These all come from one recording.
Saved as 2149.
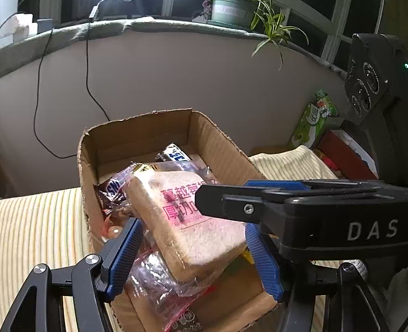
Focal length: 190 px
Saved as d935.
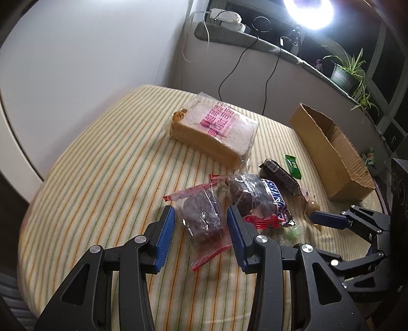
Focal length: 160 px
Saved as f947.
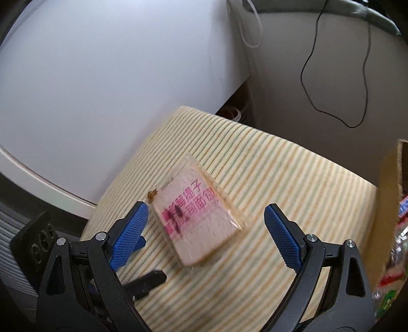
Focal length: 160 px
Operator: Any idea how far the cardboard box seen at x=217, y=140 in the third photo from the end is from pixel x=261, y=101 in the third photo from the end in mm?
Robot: 467 millimetres
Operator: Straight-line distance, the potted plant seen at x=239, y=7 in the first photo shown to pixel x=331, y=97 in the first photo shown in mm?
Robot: 631 millimetres
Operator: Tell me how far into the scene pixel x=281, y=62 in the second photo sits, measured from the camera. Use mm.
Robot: 444 millimetres
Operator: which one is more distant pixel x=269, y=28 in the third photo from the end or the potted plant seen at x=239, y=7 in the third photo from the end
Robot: The potted plant seen at x=239, y=7 in the third photo from the end
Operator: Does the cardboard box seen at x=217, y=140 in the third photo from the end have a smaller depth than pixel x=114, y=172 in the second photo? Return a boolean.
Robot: False
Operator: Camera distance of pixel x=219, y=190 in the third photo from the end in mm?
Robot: 104 millimetres
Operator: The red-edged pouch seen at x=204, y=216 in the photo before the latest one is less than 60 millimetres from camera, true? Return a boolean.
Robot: False
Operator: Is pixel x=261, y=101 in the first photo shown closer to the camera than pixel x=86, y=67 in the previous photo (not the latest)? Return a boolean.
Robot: False
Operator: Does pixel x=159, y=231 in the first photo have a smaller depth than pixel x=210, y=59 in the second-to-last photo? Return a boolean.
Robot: True
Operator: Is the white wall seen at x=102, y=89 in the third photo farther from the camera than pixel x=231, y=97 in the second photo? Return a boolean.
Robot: False
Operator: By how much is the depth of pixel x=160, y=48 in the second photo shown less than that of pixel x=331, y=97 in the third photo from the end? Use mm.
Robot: 395 millimetres
